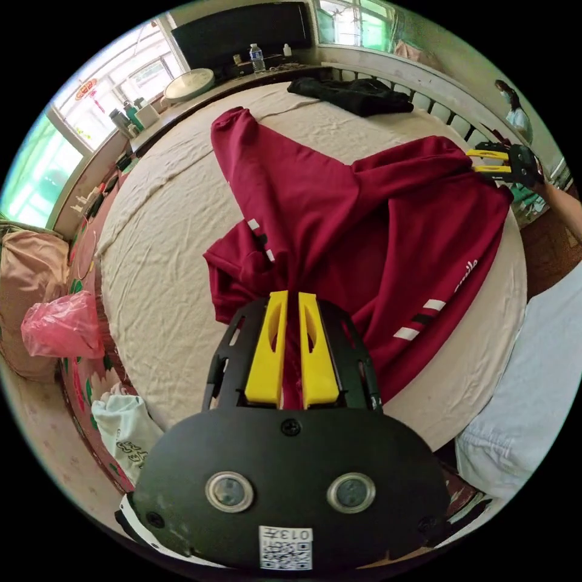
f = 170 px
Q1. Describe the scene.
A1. In a room with bright windows, a dark red garment is spread on a beige cloth-covered surface, held by black grippers with yellow jaws. A black garment lies toward the far edge, and a pink bag sits on the left. A person in a light-colored top is partly visible on the right.

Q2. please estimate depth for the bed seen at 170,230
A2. 0.261 m

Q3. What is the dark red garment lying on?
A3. A beige cloth-covered surface

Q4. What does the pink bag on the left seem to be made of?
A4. It seems to be made of thin, translucent plastic.

